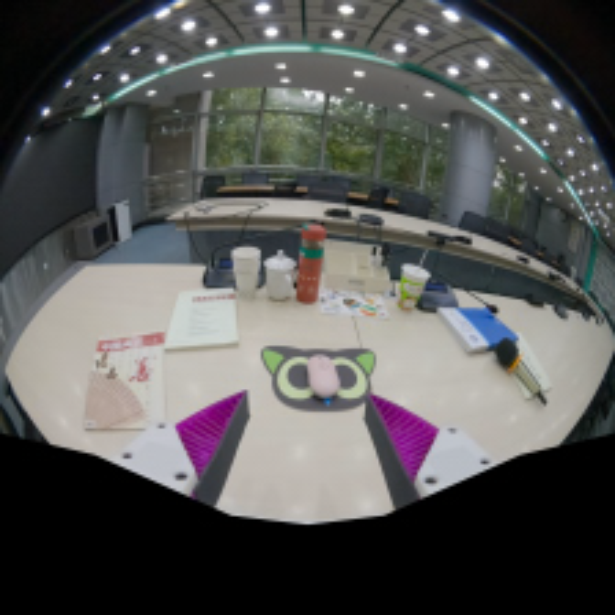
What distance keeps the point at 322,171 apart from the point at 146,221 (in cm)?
408.4

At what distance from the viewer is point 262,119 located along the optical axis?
3805mm

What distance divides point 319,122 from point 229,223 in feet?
13.30

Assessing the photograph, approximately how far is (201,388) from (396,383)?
1.304ft

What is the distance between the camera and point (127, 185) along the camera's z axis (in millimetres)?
3233

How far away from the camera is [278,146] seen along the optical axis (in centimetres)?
421.1

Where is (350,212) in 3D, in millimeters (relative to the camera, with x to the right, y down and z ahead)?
(323, -722, 1730)

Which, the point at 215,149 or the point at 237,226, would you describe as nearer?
the point at 237,226

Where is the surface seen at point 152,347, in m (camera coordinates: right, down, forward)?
(-0.365, 0.095, 0.472)

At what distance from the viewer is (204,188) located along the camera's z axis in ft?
13.13

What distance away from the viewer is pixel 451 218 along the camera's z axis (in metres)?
3.53

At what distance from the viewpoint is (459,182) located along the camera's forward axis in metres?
3.11

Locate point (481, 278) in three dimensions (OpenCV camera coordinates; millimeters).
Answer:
(2472, -400, 2736)

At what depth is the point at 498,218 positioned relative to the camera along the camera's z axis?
16.424ft

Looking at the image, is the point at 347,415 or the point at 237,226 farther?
the point at 237,226

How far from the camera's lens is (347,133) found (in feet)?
13.51

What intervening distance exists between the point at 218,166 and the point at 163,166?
1.33 meters

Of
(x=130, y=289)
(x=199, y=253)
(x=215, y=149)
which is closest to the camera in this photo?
(x=130, y=289)

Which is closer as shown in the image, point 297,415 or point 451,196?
point 297,415

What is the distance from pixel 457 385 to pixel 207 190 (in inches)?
194.02

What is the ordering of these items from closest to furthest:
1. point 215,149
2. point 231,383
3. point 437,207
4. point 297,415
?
point 297,415, point 231,383, point 215,149, point 437,207

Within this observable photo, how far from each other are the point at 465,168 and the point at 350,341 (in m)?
4.27

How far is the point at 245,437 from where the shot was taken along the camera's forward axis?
1.122 ft
